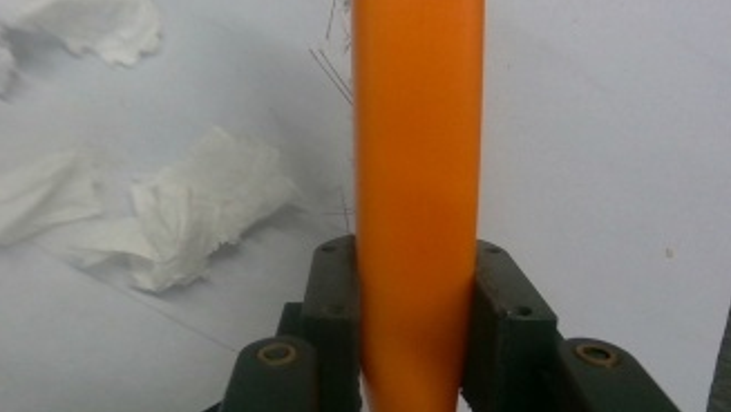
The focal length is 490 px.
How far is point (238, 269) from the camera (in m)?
0.172
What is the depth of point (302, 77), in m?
0.196
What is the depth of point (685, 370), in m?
0.188
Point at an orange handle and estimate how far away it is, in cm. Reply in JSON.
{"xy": [419, 19], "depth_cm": 7.6}
